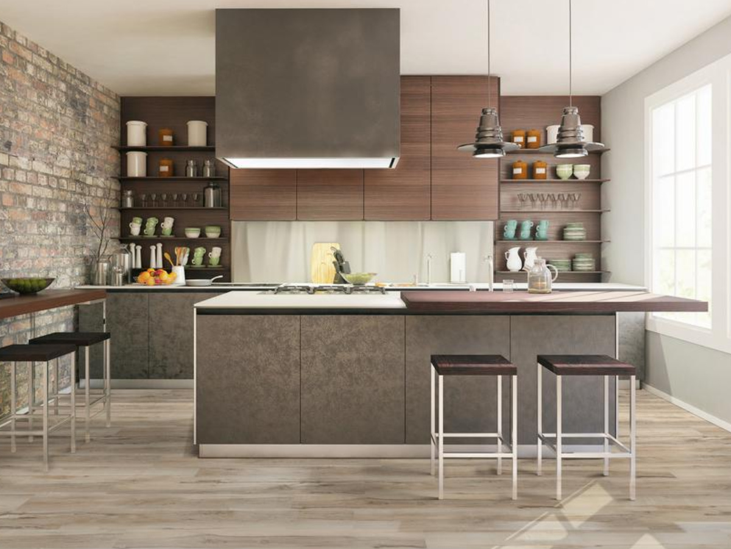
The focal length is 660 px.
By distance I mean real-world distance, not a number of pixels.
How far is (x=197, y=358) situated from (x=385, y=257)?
3181mm

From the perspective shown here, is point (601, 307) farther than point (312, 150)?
No

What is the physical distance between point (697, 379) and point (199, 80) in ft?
16.7

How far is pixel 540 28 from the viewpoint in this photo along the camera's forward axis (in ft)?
16.2

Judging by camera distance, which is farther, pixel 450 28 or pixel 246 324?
pixel 450 28

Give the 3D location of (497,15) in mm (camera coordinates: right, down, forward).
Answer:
(939, -1832, 4668)

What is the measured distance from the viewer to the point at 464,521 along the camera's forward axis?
301 centimetres

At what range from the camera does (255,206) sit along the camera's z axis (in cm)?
658

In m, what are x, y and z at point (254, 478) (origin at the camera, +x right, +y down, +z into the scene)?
(-0.60, 1.11, 3.59)

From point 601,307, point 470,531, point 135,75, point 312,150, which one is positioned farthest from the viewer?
point 135,75

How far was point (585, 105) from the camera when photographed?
22.9 ft

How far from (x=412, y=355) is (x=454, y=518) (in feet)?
3.64

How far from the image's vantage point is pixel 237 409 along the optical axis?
13.0 feet

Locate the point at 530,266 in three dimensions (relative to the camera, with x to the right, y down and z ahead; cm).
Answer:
(105, -5, 420)

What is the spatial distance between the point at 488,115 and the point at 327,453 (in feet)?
7.21

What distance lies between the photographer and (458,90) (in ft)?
20.8

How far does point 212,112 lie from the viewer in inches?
273

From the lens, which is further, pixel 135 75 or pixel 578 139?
pixel 135 75

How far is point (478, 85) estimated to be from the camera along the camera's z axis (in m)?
6.35

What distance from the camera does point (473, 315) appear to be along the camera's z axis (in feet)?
12.8

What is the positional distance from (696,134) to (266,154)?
333 cm

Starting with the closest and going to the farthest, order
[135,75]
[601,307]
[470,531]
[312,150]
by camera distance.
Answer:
1. [470,531]
2. [601,307]
3. [312,150]
4. [135,75]

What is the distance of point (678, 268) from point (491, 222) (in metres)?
1.90
